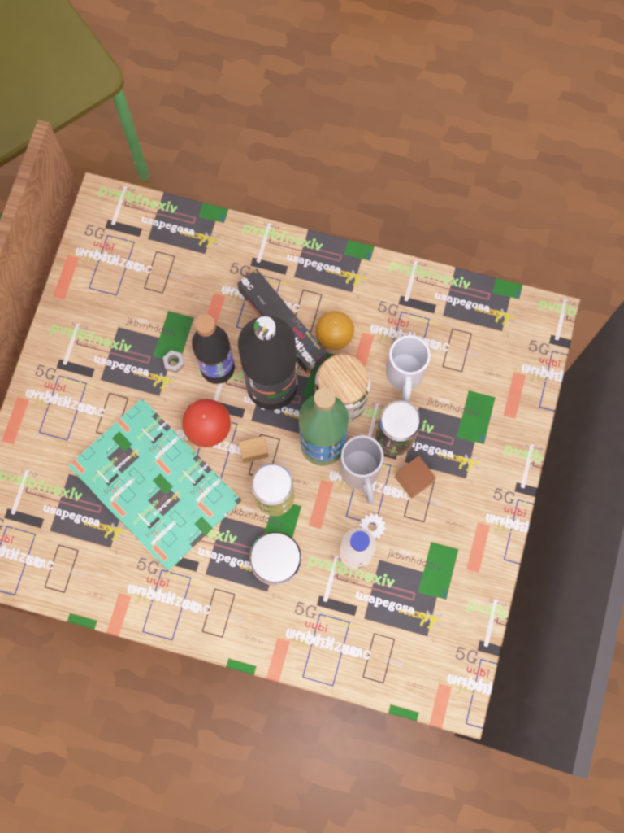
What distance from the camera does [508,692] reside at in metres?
1.972

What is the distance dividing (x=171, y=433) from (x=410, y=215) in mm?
1244

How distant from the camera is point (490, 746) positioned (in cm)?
200.7

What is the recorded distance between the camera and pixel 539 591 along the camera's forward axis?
193.4 centimetres

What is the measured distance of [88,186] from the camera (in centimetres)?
194.3

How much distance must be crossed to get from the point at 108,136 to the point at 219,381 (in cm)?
129.7

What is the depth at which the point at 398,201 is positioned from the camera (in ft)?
9.287

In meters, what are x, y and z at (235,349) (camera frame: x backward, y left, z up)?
(-1.869, 0.133, 0.116)

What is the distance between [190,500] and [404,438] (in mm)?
373

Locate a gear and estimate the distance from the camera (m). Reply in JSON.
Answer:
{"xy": [374, 521], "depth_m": 1.784}

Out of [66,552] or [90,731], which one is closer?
[66,552]

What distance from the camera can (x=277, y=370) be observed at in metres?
1.624

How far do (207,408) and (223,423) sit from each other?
3.6cm

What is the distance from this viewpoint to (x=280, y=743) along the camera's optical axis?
2500 mm

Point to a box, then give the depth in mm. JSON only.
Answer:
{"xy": [279, 307], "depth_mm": 1845}

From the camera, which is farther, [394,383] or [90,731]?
[90,731]

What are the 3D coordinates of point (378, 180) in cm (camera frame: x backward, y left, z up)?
(-284.5, -17.4, 61.9)

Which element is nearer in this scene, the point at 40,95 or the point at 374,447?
the point at 374,447

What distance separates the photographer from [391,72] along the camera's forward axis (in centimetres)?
292.2
